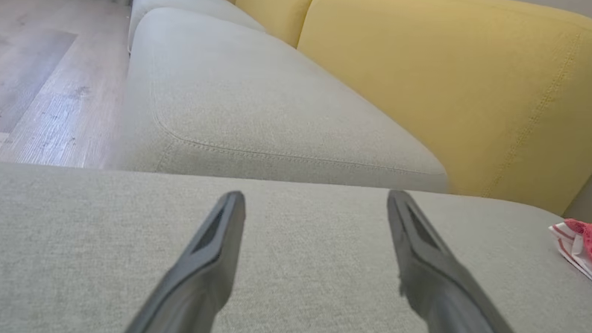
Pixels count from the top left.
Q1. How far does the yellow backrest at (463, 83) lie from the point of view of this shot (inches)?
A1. about 29.2 in

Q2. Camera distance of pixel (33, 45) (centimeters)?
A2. about 157.8 cm

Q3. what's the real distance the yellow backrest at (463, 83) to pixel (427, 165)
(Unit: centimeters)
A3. about 21.9 cm

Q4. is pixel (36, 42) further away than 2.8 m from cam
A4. no

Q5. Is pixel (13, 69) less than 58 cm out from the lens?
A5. no

